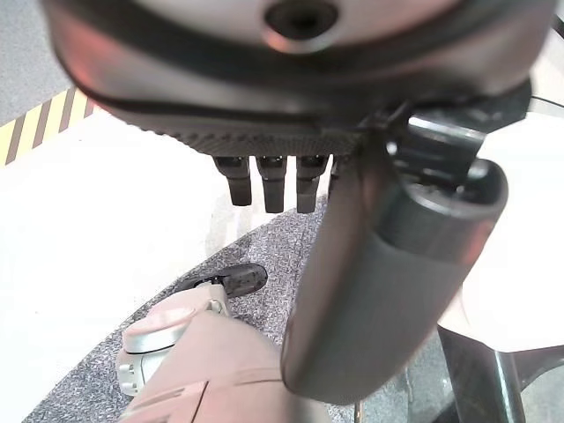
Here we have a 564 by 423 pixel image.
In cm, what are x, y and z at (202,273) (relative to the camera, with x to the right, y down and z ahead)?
(-21.1, 11.4, 61.0)

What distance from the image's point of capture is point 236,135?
6.3 centimetres

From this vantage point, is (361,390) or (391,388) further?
(391,388)

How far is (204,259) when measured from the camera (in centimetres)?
61.5

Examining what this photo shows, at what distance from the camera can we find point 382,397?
2.099 ft

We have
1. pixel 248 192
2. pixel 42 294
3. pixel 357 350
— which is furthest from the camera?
pixel 42 294

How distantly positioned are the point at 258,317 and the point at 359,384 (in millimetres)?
579

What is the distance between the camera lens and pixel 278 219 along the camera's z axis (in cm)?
67.0

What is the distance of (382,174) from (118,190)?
685 millimetres

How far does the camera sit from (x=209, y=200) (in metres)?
0.63

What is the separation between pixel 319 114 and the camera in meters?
0.05

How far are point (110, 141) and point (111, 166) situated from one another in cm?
6.1

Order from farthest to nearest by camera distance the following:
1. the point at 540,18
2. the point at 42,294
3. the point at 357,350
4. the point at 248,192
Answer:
1. the point at 42,294
2. the point at 248,192
3. the point at 357,350
4. the point at 540,18

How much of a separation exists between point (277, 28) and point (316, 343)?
2.87 inches

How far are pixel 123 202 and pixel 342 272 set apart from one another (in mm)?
666

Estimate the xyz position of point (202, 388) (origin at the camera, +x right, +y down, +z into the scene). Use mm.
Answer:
(-51, 90, 147)

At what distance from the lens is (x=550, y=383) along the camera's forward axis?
1.197ft

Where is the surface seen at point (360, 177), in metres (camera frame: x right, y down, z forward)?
(0.015, -0.010, 0.057)

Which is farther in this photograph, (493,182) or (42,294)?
(42,294)

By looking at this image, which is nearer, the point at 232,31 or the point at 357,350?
the point at 232,31

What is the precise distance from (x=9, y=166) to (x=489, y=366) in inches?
37.03

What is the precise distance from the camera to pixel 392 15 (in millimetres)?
42

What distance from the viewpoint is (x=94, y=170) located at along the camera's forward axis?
592mm
